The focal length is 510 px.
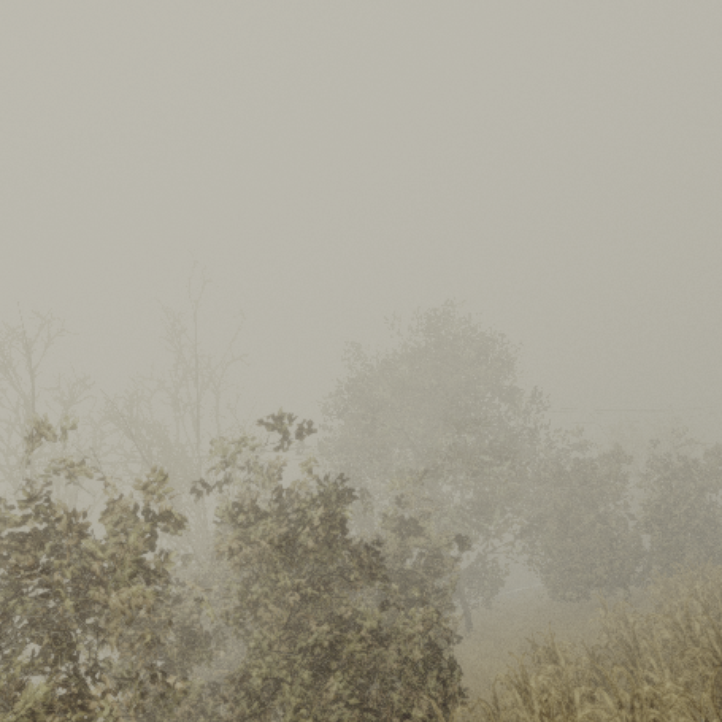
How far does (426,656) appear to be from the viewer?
801 cm

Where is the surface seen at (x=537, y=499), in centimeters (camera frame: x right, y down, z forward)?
(801, 656, 2332)

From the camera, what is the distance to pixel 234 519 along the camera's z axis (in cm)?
758

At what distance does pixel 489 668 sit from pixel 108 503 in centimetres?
1300

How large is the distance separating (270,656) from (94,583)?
3129 mm

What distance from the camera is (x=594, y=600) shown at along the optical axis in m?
22.4

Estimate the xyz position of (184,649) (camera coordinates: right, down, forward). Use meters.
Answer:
(-3.09, 5.10, 8.18)

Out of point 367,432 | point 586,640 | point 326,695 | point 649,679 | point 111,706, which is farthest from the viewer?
point 367,432

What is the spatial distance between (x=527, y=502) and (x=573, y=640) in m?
8.30

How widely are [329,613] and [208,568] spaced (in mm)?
7487

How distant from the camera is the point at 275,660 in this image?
7.24m

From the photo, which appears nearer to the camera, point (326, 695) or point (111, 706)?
point (111, 706)

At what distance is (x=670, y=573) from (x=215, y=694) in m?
18.5

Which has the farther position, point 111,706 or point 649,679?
point 649,679

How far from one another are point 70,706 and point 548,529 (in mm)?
19521

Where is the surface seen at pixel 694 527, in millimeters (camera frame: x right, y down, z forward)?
(13241, 6867, 20607)

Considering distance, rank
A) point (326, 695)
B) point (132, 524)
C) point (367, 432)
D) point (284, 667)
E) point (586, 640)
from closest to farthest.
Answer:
1. point (132, 524)
2. point (326, 695)
3. point (284, 667)
4. point (586, 640)
5. point (367, 432)

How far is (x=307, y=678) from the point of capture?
7339mm

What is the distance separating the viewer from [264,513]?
8.14 metres

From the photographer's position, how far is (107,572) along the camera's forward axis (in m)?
5.77

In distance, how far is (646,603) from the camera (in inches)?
761

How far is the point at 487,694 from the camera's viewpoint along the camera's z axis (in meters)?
11.2

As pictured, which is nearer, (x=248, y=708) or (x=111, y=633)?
(x=111, y=633)
